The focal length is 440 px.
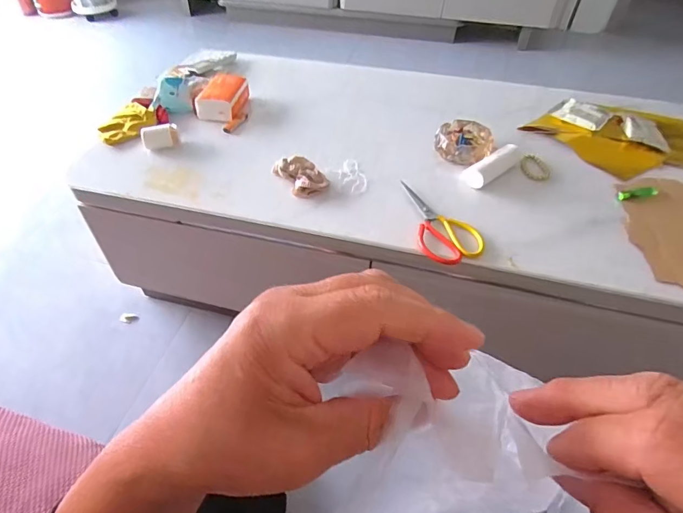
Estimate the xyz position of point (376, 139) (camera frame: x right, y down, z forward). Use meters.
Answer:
(0.076, -0.268, 1.008)

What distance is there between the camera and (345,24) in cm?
245.3

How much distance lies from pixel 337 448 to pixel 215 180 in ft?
2.592

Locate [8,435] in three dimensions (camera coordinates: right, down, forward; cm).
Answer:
(-43.9, 23.6, 54.8)

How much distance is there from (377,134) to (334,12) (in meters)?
1.763

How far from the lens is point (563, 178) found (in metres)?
0.919

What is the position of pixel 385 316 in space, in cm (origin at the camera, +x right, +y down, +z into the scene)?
(1.5, 2.1, 15.5)

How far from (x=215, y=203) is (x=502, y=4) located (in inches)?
88.25

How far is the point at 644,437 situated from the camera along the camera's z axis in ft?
0.432

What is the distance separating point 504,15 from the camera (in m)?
2.399

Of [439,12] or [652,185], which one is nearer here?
[652,185]

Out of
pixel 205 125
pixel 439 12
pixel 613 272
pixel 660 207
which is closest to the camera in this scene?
pixel 613 272

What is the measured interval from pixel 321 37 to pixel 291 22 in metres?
0.186

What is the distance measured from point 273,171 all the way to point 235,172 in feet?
0.266

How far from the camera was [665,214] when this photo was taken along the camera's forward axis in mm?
874

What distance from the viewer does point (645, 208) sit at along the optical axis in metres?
0.888

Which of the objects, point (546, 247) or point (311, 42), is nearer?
point (546, 247)

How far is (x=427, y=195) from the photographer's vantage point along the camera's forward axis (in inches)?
34.56

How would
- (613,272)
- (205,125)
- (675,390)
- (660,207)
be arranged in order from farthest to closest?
1. (205,125)
2. (660,207)
3. (613,272)
4. (675,390)

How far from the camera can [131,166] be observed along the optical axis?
0.989 m

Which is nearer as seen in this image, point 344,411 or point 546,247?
point 344,411

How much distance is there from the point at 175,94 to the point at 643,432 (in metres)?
1.138

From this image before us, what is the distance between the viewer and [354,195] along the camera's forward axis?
88.2 cm
